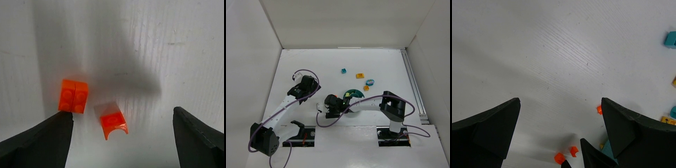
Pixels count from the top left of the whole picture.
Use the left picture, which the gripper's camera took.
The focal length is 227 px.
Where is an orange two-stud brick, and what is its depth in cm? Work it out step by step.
Position in the image: (73, 95)
Endpoints: (71, 112), (76, 81)
Size in the image = √((76 − 71)² + (112 − 81)²) = 31 px
True size ≈ 1.9 cm
Depth = focal length × true size ÷ size in the image = 227 × 1.9 ÷ 31 = 13.9 cm
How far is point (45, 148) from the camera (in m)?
0.100
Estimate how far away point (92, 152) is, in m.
0.170
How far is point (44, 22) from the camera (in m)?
0.128
